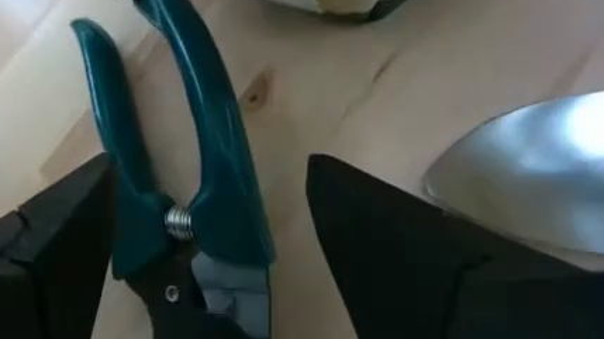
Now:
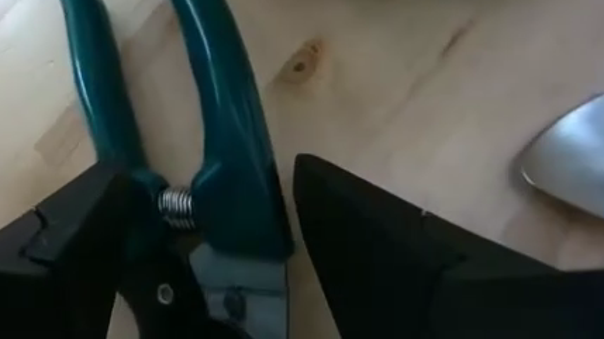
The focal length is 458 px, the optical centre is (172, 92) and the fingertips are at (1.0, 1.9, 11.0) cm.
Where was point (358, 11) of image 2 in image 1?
[302, 48]
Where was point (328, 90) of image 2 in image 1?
[280, 116]
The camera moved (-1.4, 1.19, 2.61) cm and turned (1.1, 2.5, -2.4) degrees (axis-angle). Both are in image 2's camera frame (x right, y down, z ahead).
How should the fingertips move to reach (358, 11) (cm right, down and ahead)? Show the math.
In image 1: (302, 48)
Lens distortion: small
Corrected for the turn = (302, 48) rotated by (-1.1, -2.5, 2.4) degrees = (282, 62)
Disparity in x = 282 - 358 = -76 px
Pixels from centre = 282 - 172 = 110 px
Depth = (focal length * move right - pixels from centre * move ahead) / disparity = (458 * (-1.4) - 110 * 2.61) / (-76) = (-641.2 - 287.1) / (-76) = -928.3 / (-76) = 12.2 cm
Right of the camera = (x - centre x) * depth / focal length = (358 - 172) * 12.2 / 458 = 5.0 cm
Down from the camera = (y - centre y) * depth / focal length = (11 - 92) * 12.2 / 458 = -2.2 cm
Offset = (right, down, depth) - fingertips = (5.0, -2.2, 12.2) - (1.0, 1.9, 11.0) = (4.0, -4.1, 1.2) cm
Would the fingertips close on that exact spot? no
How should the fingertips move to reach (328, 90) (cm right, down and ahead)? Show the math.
In image 1: (280, 116)
Lens distortion: small
Corrected for the turn = (280, 116) rotated by (-1.1, -2.5, 2.4) degrees = (258, 129)
Disparity in x = 258 - 328 = -70 px
Pixels from centre = 258 - 172 = 86 px
Depth = (focal length * move right - pixels from centre * move ahead) / disparity = (458 * (-1.4) - 86 * 2.61) / (-70) = (-641.2 - 224.46) / (-70) = -865.66 / (-70) = 12.4 cm
Right of the camera = (x - centre x) * depth / focal length = (328 - 172) * 12.4 / 458 = 4.2 cm
Down from the camera = (y - centre y) * depth / focal length = (90 - 92) * 12.4 / 458 = -0.1 cm
Offset = (right, down, depth) - fingertips = (4.2, -0.1, 12.4) - (1.0, 1.9, 11.0) = (3.2, -2.0, 1.4) cm
Would the fingertips close on that exact spot? no
